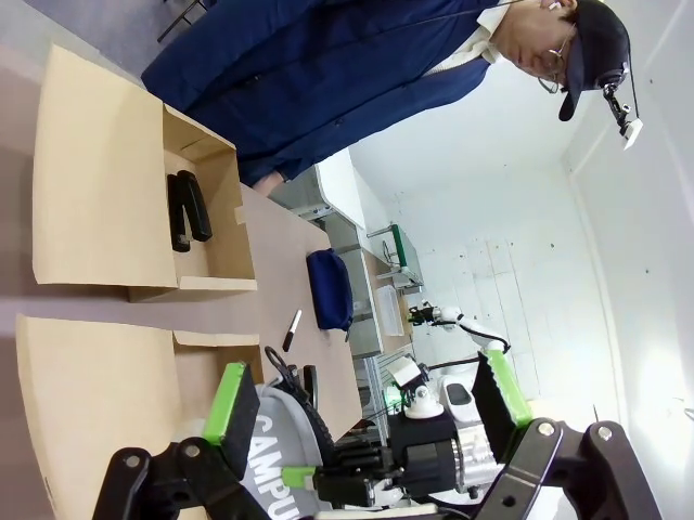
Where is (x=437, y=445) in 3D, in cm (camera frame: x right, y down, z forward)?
(8.8, 17.5, 34.8)

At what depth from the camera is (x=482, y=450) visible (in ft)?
1.105

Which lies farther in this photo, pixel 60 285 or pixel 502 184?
pixel 502 184

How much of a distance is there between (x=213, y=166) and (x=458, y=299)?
344.3 centimetres

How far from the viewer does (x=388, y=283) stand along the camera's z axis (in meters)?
2.571

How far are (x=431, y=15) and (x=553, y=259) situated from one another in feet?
11.645

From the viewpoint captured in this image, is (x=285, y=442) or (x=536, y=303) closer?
(x=285, y=442)

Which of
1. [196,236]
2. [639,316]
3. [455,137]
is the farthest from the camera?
[455,137]

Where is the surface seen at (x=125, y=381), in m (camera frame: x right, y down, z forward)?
(-0.189, 0.099, 0.289)

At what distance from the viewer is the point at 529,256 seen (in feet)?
11.806

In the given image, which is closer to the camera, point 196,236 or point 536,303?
point 196,236

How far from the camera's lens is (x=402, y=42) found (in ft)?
1.831

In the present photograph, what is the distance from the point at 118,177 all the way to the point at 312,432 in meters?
0.323

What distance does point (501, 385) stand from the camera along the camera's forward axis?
11.2 centimetres

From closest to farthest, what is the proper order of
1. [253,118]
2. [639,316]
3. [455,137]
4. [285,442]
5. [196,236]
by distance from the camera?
[285,442], [196,236], [253,118], [639,316], [455,137]

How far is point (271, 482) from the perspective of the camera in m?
0.354

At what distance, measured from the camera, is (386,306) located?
2356mm

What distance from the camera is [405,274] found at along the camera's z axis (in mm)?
2617

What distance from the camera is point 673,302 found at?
2.040 m

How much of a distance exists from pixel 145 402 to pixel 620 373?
12.557 ft

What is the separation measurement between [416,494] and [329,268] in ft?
2.553

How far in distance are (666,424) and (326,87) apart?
3.206 m

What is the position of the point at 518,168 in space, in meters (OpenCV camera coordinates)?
(1.832, -1.038, 3.836)
